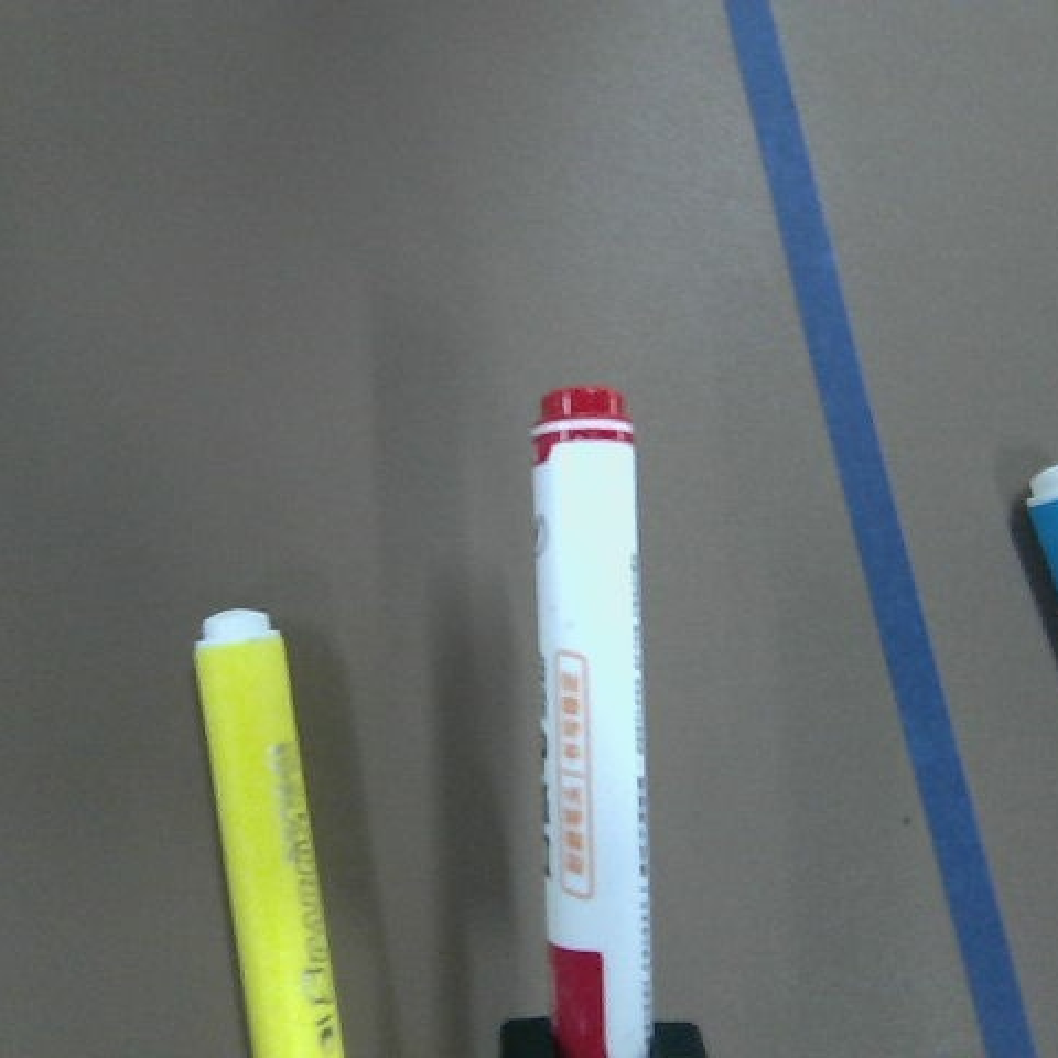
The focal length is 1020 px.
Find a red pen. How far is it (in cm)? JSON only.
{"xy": [583, 728], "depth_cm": 13.4}
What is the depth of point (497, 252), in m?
0.210
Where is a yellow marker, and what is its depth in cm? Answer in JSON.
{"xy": [272, 838], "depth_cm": 18.1}
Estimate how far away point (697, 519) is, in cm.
20.6
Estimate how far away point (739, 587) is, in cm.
20.5
